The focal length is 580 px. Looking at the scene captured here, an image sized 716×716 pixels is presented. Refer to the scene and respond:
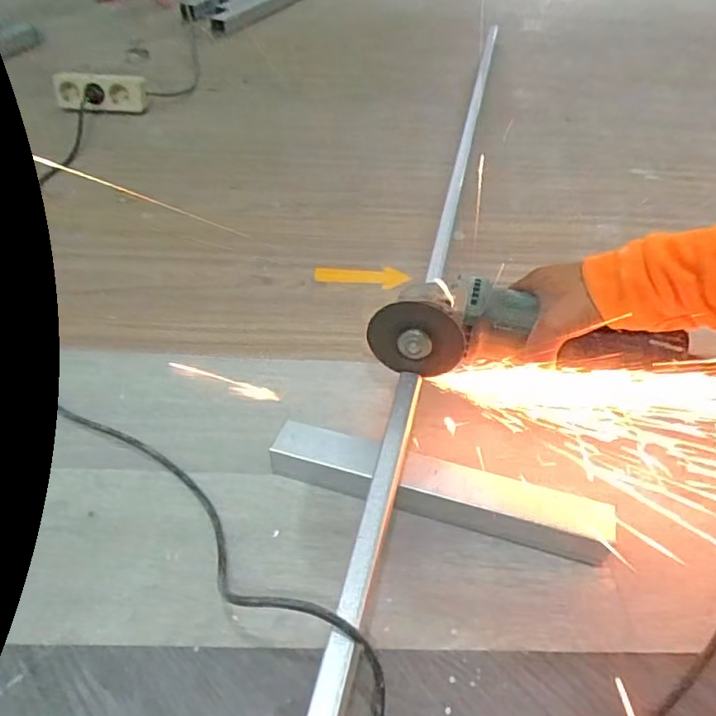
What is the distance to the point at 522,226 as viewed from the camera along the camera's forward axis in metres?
0.875

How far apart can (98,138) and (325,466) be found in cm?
81.0

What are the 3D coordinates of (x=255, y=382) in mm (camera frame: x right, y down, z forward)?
(-110, 26, 617)

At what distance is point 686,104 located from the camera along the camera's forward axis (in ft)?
4.241

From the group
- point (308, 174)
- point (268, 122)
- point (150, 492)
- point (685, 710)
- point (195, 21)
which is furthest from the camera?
point (195, 21)

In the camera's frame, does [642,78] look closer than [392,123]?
No

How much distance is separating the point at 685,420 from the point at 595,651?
0.199m

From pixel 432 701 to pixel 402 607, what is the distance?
0.223 ft

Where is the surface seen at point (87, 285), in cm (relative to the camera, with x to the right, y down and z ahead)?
(-33.3, -8.9, 71.0)

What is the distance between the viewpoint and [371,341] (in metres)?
0.511

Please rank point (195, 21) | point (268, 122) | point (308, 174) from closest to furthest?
point (308, 174), point (268, 122), point (195, 21)

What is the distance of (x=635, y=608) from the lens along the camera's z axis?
18.49 inches

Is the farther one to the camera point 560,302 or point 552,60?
point 552,60

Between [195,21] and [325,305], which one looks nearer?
[325,305]

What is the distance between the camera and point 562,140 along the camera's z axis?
3.546 ft

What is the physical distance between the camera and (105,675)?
410 millimetres

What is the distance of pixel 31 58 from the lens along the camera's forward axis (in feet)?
3.891

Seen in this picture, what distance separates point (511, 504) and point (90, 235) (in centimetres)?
64.6

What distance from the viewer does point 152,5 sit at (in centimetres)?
148.9

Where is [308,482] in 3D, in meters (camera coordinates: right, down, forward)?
(-0.045, 0.115, 0.533)

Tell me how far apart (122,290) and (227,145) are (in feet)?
1.385

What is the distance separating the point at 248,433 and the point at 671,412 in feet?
1.249

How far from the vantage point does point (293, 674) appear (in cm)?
41.7
